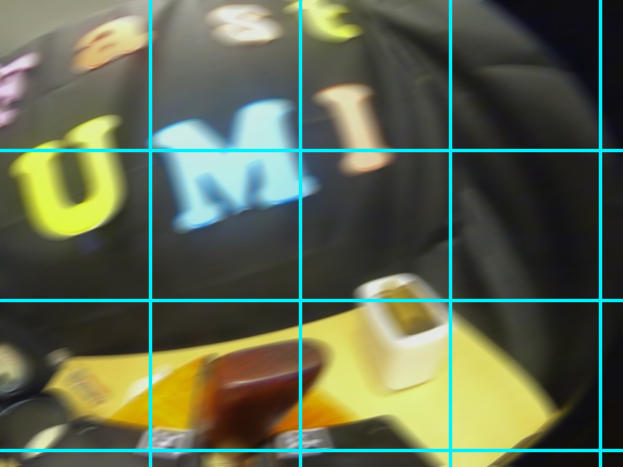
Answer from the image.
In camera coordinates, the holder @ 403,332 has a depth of 401 millimeters.
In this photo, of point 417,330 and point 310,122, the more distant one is point 310,122.
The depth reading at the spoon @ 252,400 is 53 millimeters.
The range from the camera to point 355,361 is 528 millimeters.
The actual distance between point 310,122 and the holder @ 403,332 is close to 620 millimeters.
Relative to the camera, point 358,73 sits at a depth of 743 millimeters.
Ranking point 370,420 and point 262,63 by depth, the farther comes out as point 262,63.
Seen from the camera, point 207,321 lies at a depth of 660 millimeters.
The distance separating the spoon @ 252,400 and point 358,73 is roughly 965 millimeters.
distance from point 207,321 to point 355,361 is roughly 414 millimeters
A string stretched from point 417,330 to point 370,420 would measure 372 millimeters.
